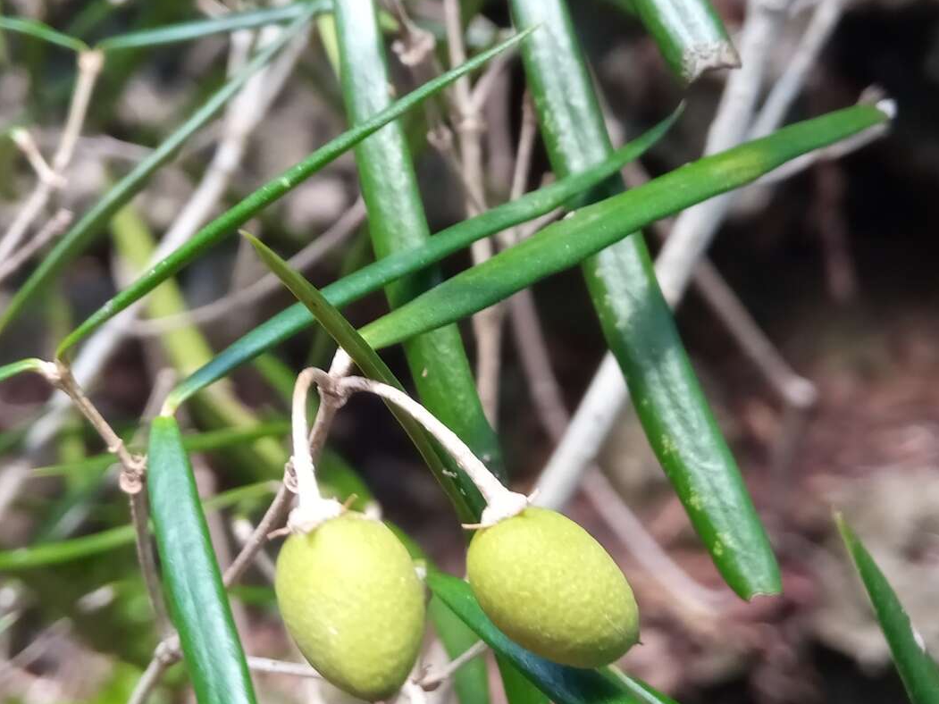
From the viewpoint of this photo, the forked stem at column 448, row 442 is 9.6 centimetres away.
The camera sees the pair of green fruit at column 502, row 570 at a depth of 8.9 centimetres.
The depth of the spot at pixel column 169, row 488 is 9.6 centimetres.
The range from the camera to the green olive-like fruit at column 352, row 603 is 8.7 centimetres.
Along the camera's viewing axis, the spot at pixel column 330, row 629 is 8.7 centimetres out.
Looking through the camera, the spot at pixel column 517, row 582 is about 8.8 centimetres away.
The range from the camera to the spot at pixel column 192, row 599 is 8.9 centimetres.
